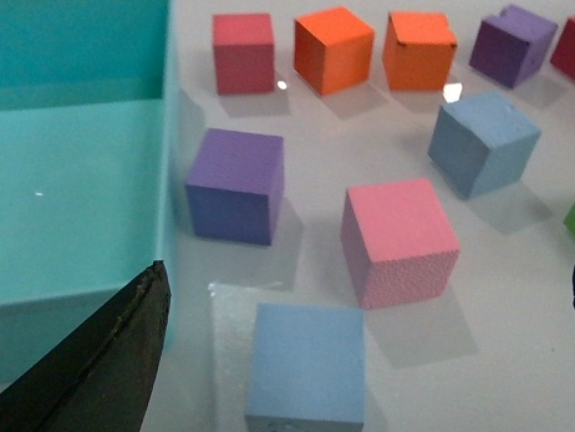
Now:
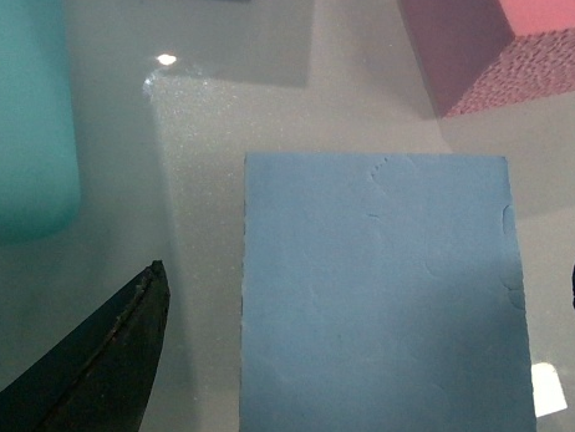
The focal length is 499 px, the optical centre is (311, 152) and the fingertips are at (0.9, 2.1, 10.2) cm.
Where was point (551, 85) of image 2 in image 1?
[414, 292]
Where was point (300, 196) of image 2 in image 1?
[278, 319]
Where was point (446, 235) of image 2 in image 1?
[334, 338]
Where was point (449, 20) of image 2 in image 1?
[356, 257]
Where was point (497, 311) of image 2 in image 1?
[352, 368]
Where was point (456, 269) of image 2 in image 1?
[337, 351]
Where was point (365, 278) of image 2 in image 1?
[300, 351]
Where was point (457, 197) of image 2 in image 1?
[341, 324]
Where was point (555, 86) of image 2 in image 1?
[417, 293]
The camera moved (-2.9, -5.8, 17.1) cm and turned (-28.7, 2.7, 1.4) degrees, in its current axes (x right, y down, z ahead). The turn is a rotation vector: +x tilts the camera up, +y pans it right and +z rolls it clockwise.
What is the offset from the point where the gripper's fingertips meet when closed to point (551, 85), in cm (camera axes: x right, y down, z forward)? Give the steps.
In image 1: (414, 292)
Lens distortion: small
Without the rotation = (414, 292) rotated by (28.7, -2.7, -1.4) degrees = (389, 34)
Parallax in x = 389 - 551 = -162 px
Pixels from centre = 389 - 311 = 78 px
Depth = (focal length × move right - pixels from centre × move ahead) / parallax = (499 × (-2.9) - 78 × 17.1) / (-162) = (-1447.1 - 1333.8) / (-162) = -2780.9 / (-162) = 17.2 cm
Right of the camera ≈ 8.4 cm
Down from the camera ≈ -2.4 cm
From the fingertips = (right, down, depth) - fingertips = (8.4, -2.4, 17.2) - (0.9, 2.1, 10.2) = (7.5, -4.5, 7.0) cm
Would closing now pinch that exact spot? no
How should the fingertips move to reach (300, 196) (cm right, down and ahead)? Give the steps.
In image 1: (278, 319)
Lens distortion: small
Without the rotation = (278, 319) rotated by (28.7, -2.7, -1.4) degrees = (256, 63)
Parallax in y = 63 - 196 = -133 px
Pixels from centre = 63 - 152 = -89 px
Depth = (focal length × move down - pixels from centre × move ahead) / parallax = (499 × (-5.8) - (-89) × 17.1) / (-133) = (-2894.2 - (-1521.9)) / (-133) = -1372.3 / (-133) = 10.3 cm
Right of the camera = (x - centre x) × depth / focal length = (300 - 311) × 10.3 / 499 = -0.2 cm
Down from the camera = (y - centre y) × depth / focal length = (196 - 152) × 10.3 / 499 = 0.9 cm
From the fingertips = (right, down, depth) - fingertips = (-0.2, 0.9, 10.3) - (0.9, 2.1, 10.2) = (-1.1, -1.2, 0.1) cm
Would closing now pinch that exact spot? maybe
